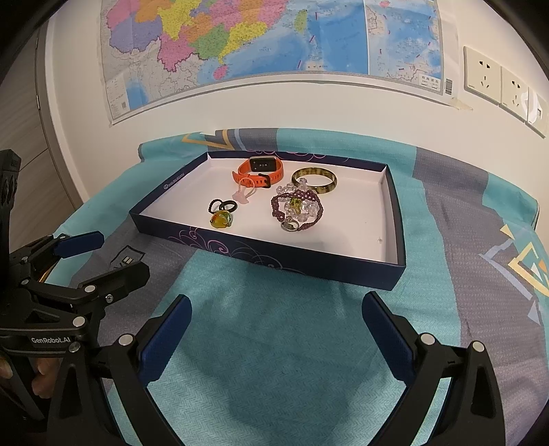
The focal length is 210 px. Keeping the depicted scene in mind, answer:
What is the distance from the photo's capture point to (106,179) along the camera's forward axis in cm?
72.5

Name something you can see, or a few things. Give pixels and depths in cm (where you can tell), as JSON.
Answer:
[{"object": "shallow dark-blue box lid", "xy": [268, 256], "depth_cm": 16.9}, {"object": "brown bangle", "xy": [314, 180]}, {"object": "orange watch", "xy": [259, 171]}, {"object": "amber-green ornament", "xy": [221, 214], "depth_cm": 22.4}, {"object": "small pink charm", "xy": [241, 196], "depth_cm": 25.6}]

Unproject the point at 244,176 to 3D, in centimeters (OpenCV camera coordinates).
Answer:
(-4.1, -8.2, 27.2)

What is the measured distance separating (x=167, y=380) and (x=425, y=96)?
47.7cm

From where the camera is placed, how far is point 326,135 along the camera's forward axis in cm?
33.1

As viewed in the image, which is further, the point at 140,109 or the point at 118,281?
the point at 140,109

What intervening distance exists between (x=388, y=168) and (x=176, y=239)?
0.276 meters

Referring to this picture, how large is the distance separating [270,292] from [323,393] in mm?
88

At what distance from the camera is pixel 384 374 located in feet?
0.336

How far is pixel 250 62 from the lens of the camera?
0.287 meters

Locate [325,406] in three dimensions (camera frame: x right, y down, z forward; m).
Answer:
(0.030, 0.103, 0.095)

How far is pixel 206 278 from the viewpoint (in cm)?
17.7

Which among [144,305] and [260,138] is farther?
[260,138]

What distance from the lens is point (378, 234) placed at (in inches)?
7.79

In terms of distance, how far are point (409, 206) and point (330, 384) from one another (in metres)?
0.223

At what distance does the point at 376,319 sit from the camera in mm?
87

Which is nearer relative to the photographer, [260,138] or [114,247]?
[114,247]

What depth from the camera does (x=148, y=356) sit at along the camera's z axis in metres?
0.058
